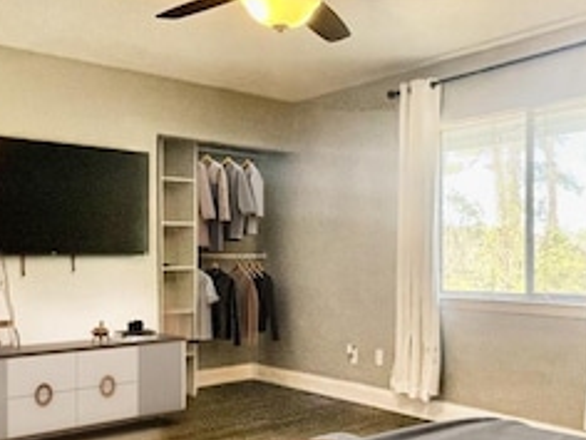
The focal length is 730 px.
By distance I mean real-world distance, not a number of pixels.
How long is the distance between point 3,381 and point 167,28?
7.55 feet

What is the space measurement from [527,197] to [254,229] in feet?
8.74

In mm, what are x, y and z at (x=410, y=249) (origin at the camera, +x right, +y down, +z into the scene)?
(847, 219, 5080)

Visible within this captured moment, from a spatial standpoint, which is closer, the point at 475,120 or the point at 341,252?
the point at 475,120

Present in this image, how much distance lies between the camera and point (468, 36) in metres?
4.53

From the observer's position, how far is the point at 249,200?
6.27 m

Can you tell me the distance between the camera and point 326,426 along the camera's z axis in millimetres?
4789

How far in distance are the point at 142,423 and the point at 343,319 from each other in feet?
5.68

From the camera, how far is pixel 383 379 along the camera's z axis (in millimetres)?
5441

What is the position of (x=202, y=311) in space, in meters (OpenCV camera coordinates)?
(-0.70, 0.76, 5.99)

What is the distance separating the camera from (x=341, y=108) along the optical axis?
598cm

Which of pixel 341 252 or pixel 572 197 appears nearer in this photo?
pixel 572 197

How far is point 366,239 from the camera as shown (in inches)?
223

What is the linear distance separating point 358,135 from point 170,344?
2.13 meters

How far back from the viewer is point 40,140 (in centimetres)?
521

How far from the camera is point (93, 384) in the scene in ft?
15.8

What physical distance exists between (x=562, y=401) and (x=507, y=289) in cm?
82

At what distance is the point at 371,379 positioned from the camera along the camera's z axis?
18.2ft

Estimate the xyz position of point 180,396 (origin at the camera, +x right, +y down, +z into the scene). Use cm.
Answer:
(-76, 124, 514)

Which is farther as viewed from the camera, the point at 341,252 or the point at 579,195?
the point at 341,252

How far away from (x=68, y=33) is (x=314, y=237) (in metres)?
2.38
